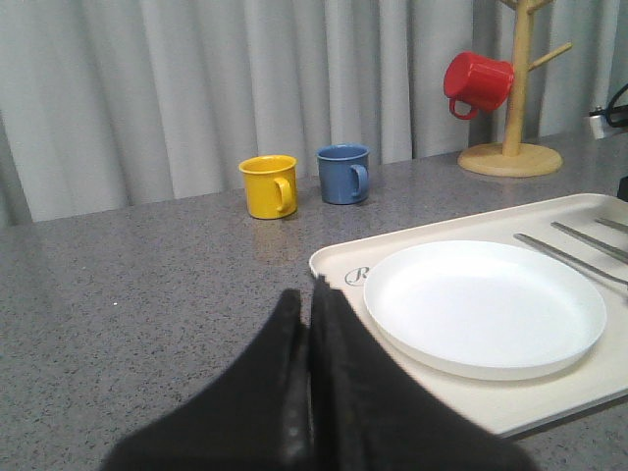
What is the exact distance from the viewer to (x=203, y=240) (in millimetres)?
590

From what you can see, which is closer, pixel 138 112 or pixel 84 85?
pixel 84 85

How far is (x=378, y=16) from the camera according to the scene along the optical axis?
2.454 feet

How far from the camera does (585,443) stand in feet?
0.921

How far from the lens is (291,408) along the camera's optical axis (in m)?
0.070

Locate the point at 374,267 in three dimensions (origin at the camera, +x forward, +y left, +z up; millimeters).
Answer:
(448, -55, -50)

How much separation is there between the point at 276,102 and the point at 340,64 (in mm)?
113

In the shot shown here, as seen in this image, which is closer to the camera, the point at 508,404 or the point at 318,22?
the point at 508,404

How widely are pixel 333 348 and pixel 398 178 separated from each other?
675 mm

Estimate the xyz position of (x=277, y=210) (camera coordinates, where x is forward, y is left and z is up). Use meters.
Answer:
(0.630, 0.050, 0.004)

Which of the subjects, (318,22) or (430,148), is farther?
(430,148)

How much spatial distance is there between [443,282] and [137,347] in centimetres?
27.3

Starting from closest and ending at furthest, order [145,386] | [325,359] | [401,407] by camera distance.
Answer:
[401,407]
[325,359]
[145,386]

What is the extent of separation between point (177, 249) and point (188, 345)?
0.198m

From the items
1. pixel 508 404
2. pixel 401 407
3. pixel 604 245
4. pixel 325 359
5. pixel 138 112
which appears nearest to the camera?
pixel 401 407

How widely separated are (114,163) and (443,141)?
0.537m

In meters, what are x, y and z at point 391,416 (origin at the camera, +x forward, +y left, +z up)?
(0.066, -0.010, -0.028)

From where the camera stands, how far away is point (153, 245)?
590 mm

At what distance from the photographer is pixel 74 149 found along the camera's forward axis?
0.678m

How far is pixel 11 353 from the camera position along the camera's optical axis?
0.409 meters

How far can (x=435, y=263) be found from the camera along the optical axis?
1.546 feet

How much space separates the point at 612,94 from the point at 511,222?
21.60 inches

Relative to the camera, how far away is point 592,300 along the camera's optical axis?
1.230ft
